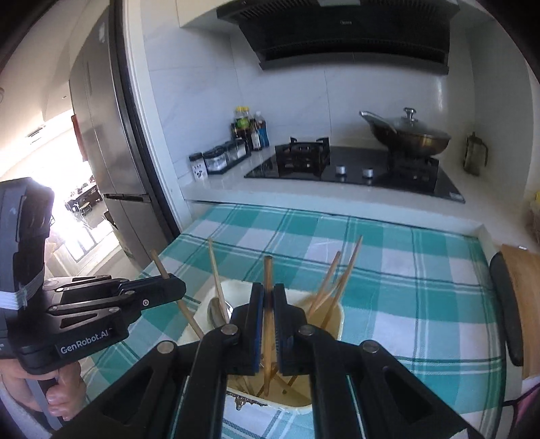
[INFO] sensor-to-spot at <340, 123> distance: 853 millimeters.
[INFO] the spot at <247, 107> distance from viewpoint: 955 millimeters.
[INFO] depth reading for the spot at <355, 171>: 613 millimeters.
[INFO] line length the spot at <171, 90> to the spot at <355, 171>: 734 millimeters.
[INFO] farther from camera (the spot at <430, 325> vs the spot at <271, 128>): The spot at <271, 128>.
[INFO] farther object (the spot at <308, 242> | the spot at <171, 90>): The spot at <171, 90>.
